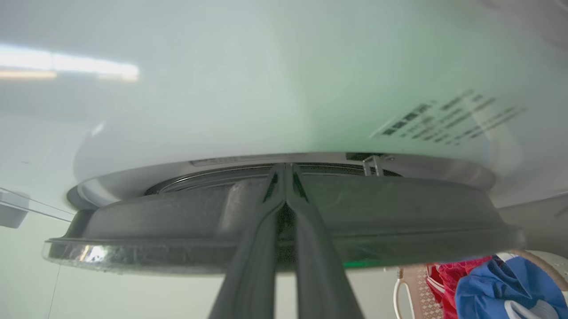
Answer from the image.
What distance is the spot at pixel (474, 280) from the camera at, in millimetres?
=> 381 millimeters
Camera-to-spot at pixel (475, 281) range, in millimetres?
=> 378 millimeters
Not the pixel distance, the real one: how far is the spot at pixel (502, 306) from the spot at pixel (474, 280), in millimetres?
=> 54 millimeters
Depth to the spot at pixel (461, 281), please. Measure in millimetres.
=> 399 millimeters
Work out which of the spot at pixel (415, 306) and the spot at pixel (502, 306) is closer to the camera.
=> the spot at pixel (502, 306)
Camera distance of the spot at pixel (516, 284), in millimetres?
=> 333 millimeters
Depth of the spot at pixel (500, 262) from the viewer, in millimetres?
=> 356 millimeters
